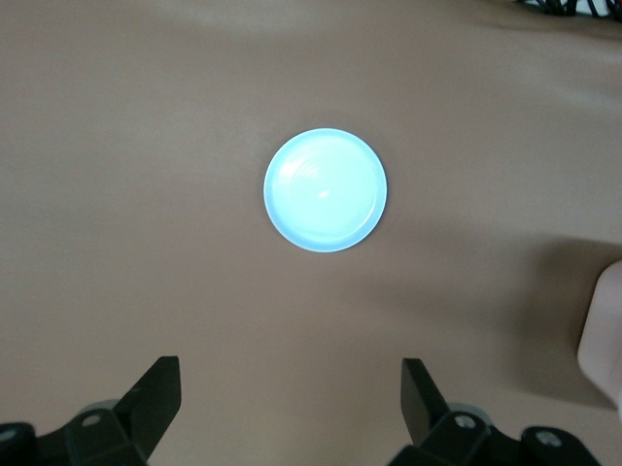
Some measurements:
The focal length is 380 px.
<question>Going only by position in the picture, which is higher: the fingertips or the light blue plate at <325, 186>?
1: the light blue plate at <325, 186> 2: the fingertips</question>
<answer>1</answer>
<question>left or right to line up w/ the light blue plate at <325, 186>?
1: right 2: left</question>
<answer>1</answer>
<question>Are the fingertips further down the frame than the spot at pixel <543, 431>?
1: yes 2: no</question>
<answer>2</answer>
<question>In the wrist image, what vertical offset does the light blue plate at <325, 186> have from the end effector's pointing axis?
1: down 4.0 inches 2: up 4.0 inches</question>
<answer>2</answer>
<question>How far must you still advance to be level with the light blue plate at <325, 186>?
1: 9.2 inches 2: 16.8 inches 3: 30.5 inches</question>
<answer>2</answer>
